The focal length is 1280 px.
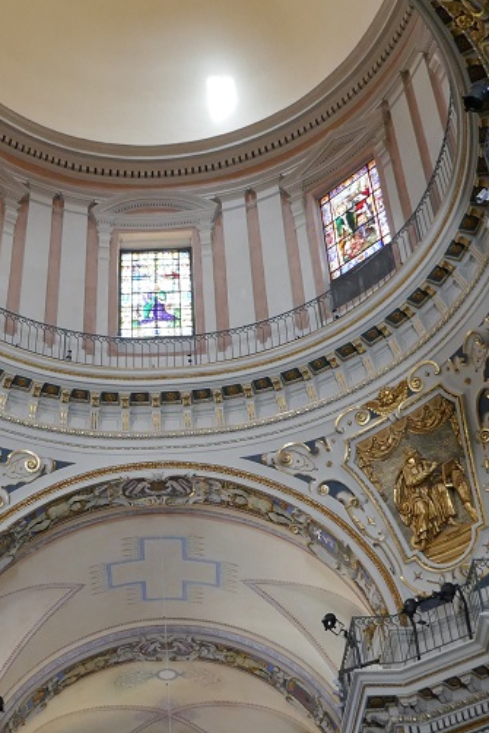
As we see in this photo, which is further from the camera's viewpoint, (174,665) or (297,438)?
(174,665)

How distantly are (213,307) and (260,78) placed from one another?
3.84 meters

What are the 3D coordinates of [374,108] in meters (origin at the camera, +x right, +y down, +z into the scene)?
(1.72, -3.43, 17.72)

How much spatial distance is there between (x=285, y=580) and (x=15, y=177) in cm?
699

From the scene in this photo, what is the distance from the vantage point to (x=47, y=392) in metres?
16.4

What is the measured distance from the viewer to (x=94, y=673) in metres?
21.0

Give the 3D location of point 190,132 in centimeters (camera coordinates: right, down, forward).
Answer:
(-83, -351, 1974)

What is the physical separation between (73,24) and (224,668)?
1060cm

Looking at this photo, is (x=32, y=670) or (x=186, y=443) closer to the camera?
(x=186, y=443)

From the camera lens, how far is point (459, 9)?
12.5 m

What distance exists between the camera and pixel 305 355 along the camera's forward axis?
1637 centimetres

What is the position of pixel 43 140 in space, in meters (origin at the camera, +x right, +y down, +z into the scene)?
(-2.92, -3.24, 18.75)

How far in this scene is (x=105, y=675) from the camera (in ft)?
70.0

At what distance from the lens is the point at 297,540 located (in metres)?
17.0

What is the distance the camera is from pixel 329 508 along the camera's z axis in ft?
53.0

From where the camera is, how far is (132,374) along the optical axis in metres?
16.8

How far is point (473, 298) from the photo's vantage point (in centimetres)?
1500

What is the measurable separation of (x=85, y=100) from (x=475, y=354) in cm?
773

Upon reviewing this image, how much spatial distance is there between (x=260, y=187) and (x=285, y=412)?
4.08m

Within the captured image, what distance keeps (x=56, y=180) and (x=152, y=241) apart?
1663 mm
